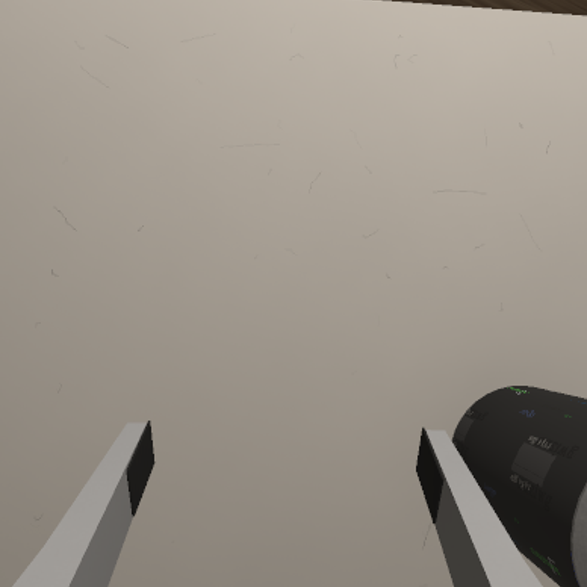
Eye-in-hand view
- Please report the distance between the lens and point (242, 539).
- 25.2 centimeters.
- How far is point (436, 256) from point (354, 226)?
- 4.6 centimeters.
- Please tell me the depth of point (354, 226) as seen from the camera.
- 26.6 centimeters.
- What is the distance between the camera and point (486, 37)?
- 27.7 centimeters.
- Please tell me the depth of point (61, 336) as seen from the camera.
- 25.2 centimeters.
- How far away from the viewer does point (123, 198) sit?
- 25.8 centimeters.
